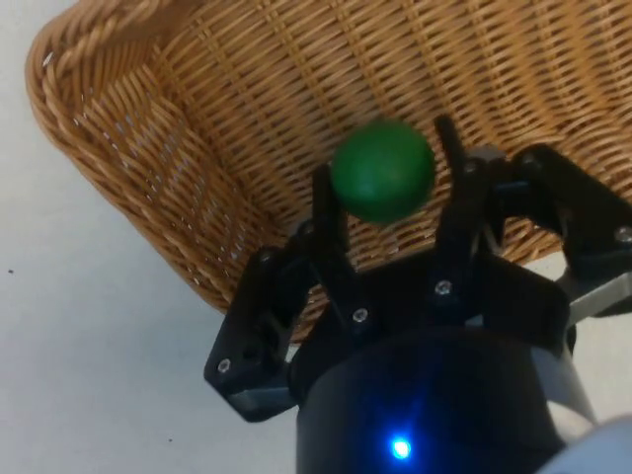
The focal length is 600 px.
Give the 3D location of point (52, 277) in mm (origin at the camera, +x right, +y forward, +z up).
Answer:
(-160, 365, -18)

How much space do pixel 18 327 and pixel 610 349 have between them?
392 millimetres

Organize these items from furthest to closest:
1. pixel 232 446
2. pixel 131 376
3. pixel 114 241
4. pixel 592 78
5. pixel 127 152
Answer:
pixel 232 446 → pixel 131 376 → pixel 114 241 → pixel 592 78 → pixel 127 152

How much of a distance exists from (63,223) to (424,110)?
208mm

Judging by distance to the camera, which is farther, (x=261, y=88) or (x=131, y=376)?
(x=131, y=376)

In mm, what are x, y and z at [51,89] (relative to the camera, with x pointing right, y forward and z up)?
(-98, 223, 58)

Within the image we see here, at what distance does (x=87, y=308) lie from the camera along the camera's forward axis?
1.248ft

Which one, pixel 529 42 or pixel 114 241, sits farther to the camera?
pixel 114 241

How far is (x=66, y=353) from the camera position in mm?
406

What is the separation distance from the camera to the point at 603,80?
0.277 meters

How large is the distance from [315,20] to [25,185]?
18.1cm

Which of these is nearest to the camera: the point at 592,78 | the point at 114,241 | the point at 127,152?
the point at 127,152

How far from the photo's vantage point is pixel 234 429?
1.505ft

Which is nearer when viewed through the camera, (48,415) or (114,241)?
(114,241)

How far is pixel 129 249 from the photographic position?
35.2 cm

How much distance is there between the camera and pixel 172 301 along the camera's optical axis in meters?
0.378

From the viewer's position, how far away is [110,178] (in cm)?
24.5

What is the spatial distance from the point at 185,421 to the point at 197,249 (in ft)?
0.722

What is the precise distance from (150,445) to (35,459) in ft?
0.317

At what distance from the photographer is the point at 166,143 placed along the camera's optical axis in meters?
0.274

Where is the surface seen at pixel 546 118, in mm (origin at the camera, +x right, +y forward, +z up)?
(108, 287, 61)

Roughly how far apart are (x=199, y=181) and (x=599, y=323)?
10.85 inches

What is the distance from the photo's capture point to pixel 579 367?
42.2cm
